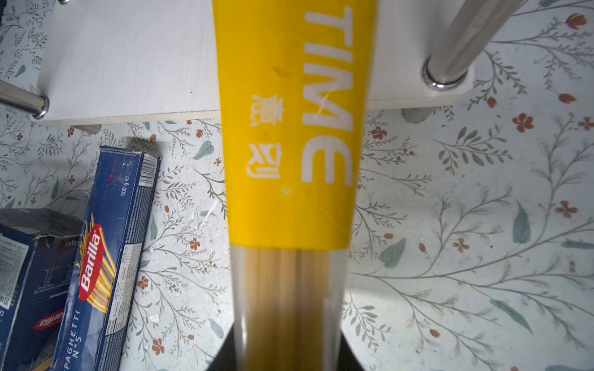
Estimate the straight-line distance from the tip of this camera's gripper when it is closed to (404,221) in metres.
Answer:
0.168

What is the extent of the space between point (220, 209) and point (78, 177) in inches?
10.17

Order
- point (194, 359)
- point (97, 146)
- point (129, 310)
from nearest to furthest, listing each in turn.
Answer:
point (194, 359) < point (129, 310) < point (97, 146)

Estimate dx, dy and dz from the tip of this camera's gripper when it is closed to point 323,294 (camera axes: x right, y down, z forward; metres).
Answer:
(0.010, -0.024, -0.042)

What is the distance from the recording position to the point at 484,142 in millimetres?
203

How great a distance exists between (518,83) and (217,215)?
344mm

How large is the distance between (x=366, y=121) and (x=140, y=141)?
316 millimetres

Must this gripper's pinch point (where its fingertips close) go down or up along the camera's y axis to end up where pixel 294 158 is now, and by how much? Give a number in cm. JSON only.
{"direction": "up", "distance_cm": 5.6}

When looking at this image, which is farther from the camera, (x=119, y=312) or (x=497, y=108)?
(x=119, y=312)

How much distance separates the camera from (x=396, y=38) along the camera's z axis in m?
0.173

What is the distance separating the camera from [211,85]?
21.2 centimetres

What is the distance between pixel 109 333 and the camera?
0.803 feet

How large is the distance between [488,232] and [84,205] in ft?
1.679

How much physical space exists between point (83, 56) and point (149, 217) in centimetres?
21.2

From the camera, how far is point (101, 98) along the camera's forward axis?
249 millimetres

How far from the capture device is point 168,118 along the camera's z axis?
232 mm

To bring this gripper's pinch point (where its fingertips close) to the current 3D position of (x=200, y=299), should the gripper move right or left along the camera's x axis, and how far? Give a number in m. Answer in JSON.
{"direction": "left", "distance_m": 0.102}

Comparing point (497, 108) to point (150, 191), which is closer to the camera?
point (497, 108)

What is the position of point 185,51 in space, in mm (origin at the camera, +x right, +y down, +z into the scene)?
(-110, -132, 227)

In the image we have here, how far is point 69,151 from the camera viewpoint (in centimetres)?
34.4

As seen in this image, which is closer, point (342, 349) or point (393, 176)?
point (342, 349)

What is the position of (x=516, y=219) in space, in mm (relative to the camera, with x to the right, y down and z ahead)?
(209, 33, 189)

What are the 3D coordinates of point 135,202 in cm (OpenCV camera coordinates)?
(-18.9, 2.6, 26.1)

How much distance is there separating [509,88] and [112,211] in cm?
45.0

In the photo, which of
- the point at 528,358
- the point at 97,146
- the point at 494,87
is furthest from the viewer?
the point at 97,146

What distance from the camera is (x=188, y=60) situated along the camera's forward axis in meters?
0.224

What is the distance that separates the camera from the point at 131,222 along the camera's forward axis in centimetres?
25.7
